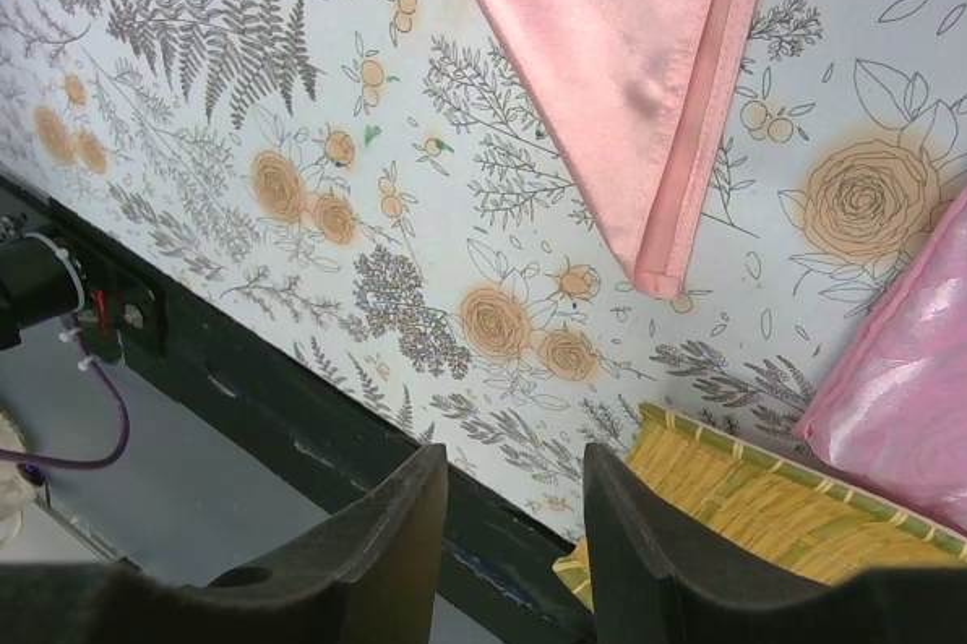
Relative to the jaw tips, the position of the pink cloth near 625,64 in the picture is higher.
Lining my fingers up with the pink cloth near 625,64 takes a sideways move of 39 mm to the right.
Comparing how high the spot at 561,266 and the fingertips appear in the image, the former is higher.
